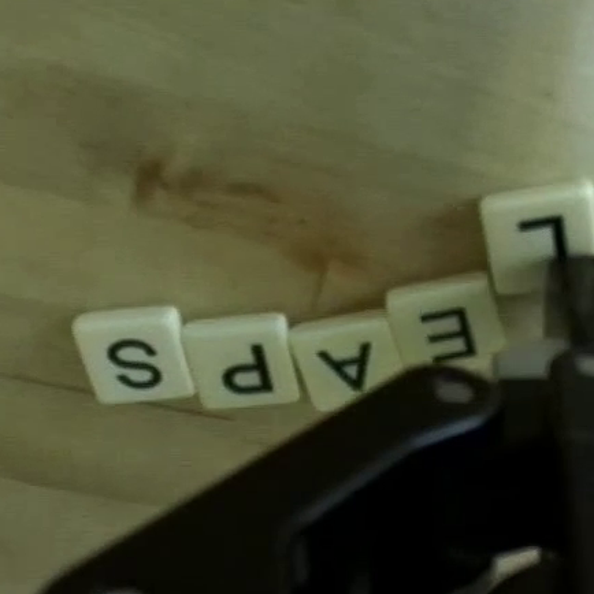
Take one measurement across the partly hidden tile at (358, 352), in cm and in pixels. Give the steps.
Physical size ~ 1.9 cm
Edges: (298, 374), (395, 340)
Size in the image = sqrt((395 - 298)**2 + (374 - 340)**2) = 103 px
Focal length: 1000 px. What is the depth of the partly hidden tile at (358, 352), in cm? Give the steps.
Depth = focal length * physical size / size in the image = 1000 * 1.9 / 103 = 18.4 cm
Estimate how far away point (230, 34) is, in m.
0.151
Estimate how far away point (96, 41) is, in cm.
15.2
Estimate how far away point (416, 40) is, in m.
0.151
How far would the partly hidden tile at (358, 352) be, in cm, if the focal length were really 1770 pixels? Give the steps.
Depth = focal length * physical size / size in the image = 1770 * 1.9 / 103 = 32.7 cm
